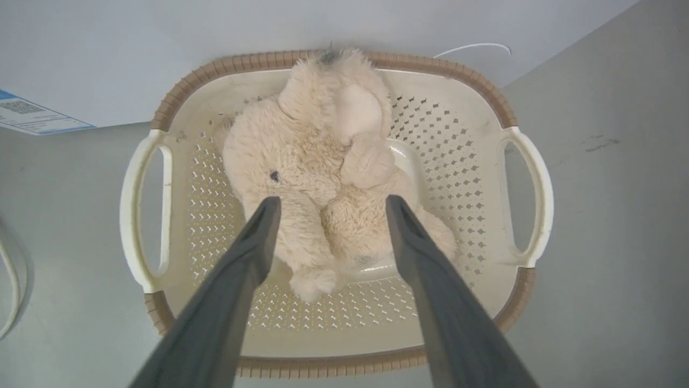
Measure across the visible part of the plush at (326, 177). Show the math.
Actual size ≈ 17.7 cm
Edge pixels: (285, 84), (366, 264)
Apparent size = √((366 − 285)² + (264 − 84)²) = 197 px
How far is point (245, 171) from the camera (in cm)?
21.1
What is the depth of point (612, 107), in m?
0.420
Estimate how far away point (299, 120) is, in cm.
19.8
